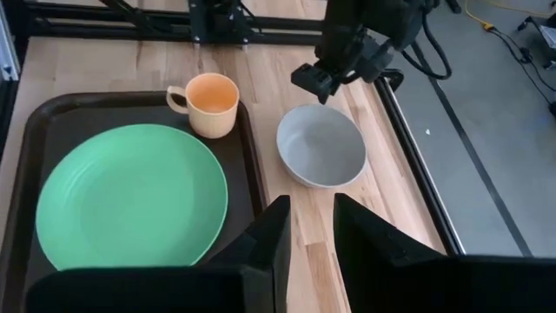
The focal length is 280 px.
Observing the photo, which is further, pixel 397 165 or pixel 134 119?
pixel 397 165

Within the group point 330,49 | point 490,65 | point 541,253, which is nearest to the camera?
point 330,49

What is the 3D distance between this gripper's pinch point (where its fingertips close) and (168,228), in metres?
0.388

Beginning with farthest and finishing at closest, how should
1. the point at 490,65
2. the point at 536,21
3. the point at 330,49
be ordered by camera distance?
the point at 536,21 → the point at 490,65 → the point at 330,49

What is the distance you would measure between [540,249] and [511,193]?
358mm

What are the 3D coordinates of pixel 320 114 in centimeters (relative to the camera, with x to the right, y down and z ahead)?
(7.1, -8.4, 55.9)

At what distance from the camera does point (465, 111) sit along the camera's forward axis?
2096 mm

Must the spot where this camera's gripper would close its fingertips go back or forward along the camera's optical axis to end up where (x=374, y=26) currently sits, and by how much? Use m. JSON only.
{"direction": "forward", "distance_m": 0.259}

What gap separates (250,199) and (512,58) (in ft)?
10.413

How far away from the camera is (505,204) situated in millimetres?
1777

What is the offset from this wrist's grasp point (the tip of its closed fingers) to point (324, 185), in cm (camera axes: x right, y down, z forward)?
(6.2, 3.3, 40.2)

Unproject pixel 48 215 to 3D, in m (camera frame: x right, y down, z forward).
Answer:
(-0.321, 0.079, 0.379)

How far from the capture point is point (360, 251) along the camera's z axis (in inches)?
2.90

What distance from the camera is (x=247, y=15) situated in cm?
68.0

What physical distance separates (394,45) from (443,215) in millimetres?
370

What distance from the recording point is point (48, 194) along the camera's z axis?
1.271 ft

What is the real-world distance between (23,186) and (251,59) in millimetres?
473

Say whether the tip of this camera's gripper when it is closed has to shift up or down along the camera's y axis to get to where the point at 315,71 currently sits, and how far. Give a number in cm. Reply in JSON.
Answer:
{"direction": "up", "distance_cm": 14.5}

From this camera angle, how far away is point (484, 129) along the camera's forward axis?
2056 mm

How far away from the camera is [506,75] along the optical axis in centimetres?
244.6

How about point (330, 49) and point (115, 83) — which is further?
point (115, 83)

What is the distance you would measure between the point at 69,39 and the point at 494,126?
252.9 centimetres

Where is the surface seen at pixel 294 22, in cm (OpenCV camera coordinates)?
(2.7, -34.6, 72.1)

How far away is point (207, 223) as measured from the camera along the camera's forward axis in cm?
43.7

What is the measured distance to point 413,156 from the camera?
61.0 cm

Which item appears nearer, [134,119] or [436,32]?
[134,119]

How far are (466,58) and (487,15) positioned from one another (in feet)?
2.922
